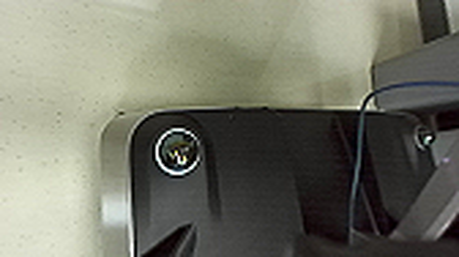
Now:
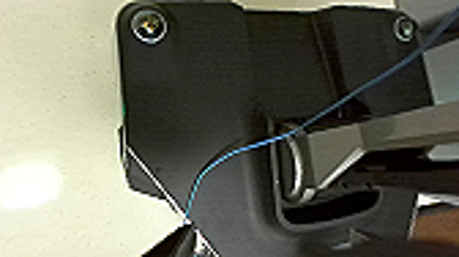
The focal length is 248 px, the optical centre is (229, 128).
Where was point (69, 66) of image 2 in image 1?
[22, 156]
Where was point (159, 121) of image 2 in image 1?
out of view
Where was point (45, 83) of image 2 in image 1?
out of view
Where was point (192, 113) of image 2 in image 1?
out of view
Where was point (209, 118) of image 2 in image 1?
out of view
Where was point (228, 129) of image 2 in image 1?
out of view
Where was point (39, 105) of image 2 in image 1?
out of view
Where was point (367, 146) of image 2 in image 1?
out of view
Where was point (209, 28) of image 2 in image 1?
[249, 149]
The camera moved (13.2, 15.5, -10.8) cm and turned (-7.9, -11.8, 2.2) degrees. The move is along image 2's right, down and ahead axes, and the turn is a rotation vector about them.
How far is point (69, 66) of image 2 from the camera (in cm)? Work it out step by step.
In image 1: (22, 156)
Lens distortion: small
Without the rotation = (22, 156) rotated by (7.9, 11.8, -2.2) degrees = (98, 126)
Disparity in y = 126 - 66 = 60 px
Pixels from centre = 126 - 128 = -2 px
Depth = (focal length * move down - pixels from centre * move ahead) / disparity = (248 * 15.5 - (-2) * (-10.8)) / 60 = (3844 - 21.6) / 60 = 3822.4 / 60 = 63.7 cm
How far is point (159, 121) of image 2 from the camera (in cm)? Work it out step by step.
In image 1: out of view, so can't triangulate
Depth by eye ~ 39.7 cm
